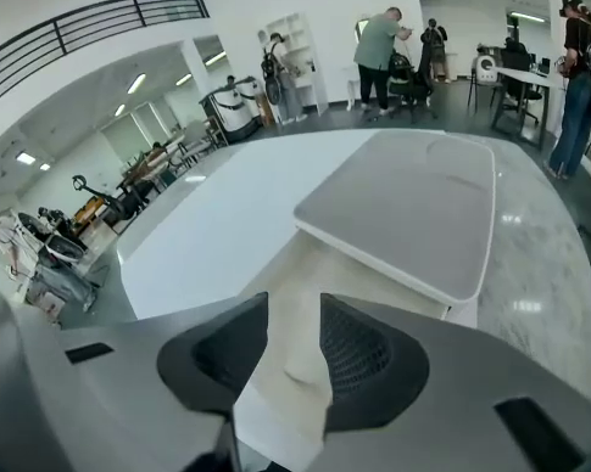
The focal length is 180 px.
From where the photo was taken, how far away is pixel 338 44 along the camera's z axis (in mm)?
1904

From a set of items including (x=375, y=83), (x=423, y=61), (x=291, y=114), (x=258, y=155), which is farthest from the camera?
(x=291, y=114)

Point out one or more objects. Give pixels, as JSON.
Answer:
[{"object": "lid", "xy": [417, 208]}]

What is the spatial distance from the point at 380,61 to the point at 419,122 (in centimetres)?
87.7

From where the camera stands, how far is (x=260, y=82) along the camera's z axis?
2.845 m

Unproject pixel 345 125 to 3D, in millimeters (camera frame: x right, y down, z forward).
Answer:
(684, -1469, 2154)

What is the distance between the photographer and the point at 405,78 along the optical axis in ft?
4.983

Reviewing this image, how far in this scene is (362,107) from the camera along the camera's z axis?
2320mm

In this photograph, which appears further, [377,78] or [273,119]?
[273,119]

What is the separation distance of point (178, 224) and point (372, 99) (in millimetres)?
3311

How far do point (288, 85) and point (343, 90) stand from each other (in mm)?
968

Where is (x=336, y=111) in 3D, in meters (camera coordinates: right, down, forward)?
(0.705, -2.065, 2.600)

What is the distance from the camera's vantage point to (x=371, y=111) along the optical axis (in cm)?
226.0

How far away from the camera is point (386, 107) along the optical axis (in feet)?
6.552

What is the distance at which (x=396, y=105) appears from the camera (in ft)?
6.956

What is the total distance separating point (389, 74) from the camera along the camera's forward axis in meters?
1.577

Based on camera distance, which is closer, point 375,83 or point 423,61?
point 423,61

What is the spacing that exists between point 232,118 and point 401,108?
2.729 m
